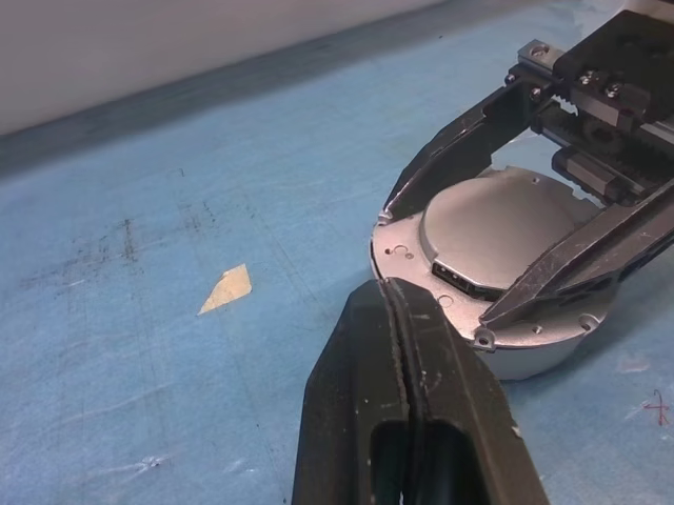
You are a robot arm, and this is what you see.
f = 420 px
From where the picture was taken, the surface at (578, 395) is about 14.8cm away.
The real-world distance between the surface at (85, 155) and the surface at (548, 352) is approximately 42.8cm.
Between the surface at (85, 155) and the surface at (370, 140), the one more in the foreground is the surface at (370, 140).
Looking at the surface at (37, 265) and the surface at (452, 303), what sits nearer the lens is the surface at (452, 303).
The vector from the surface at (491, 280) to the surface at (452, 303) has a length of 1.5cm.
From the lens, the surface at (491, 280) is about 14.3cm away.
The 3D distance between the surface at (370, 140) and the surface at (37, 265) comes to 24.8cm.
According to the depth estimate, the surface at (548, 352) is 14.2cm from the camera.
